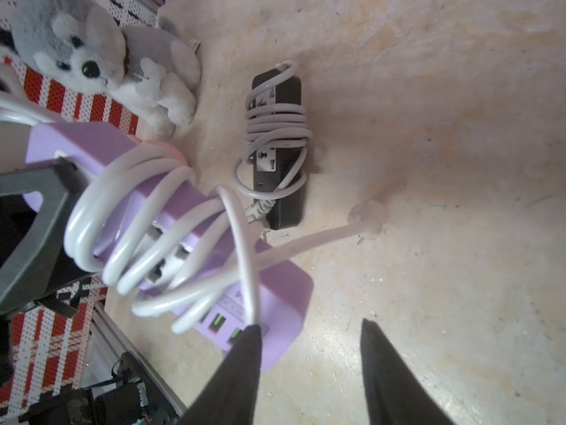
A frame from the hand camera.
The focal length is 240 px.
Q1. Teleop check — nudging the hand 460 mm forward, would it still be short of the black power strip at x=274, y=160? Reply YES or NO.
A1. NO.

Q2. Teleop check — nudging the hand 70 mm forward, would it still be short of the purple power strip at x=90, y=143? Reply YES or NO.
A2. NO.

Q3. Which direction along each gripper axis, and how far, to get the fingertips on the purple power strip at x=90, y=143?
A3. It's 10.7 cm left, 6.3 cm up and 5.2 cm forward in the gripper's frame.

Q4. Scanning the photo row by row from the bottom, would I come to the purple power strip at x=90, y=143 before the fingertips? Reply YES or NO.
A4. NO.

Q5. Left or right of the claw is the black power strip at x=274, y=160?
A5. I'm going with left.

